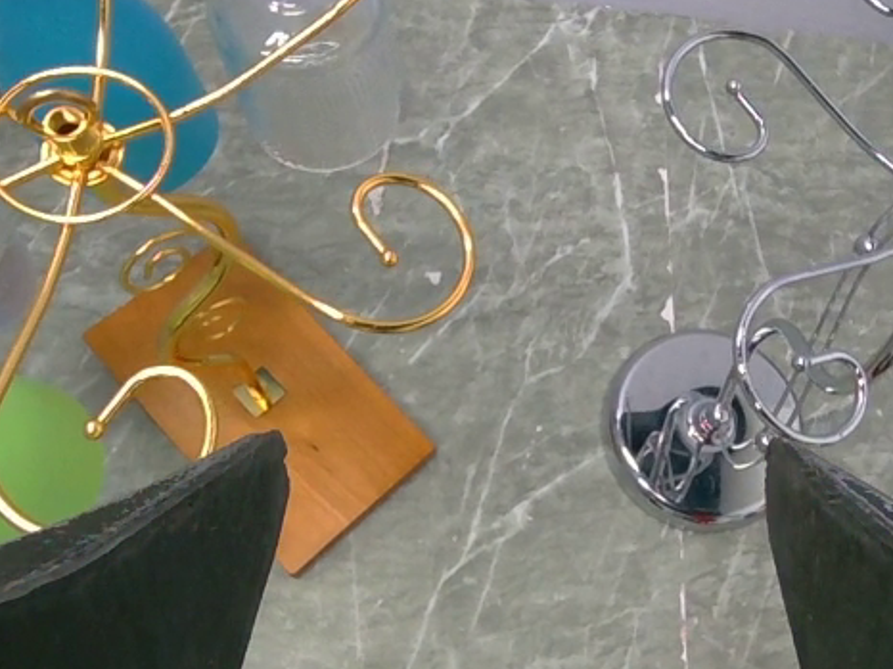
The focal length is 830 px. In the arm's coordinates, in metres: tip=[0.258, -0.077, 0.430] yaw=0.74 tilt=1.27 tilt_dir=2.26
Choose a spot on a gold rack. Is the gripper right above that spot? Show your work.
Gold rack: pixel (60, 112)
Spot straight below the gripper: (425, 620)
Error right in the picture ≈ -0.134 m
Error up in the picture ≈ 0.121 m
Picture right, in the arm's axes = (cos(yaw), sin(yaw)) = (cos(0.74), sin(0.74)) = (0.738, 0.674)
Picture up, in the arm's axes = (-sin(yaw), cos(yaw)) = (-0.674, 0.738)
Move = error right × picture right + error up × picture up = -0.134 × (0.738, 0.674) + 0.121 × (-0.674, 0.738) = (-0.180, -0.001) m
New position = tip + move = (0.258, -0.077) + (-0.180, -0.001) = (0.078, -0.078) m
Length of the move = √((-0.180)² + (-0.001)²) = 0.180 m
Lined up (within 0.02 m)? 0.180 ≥ 0.02, so no
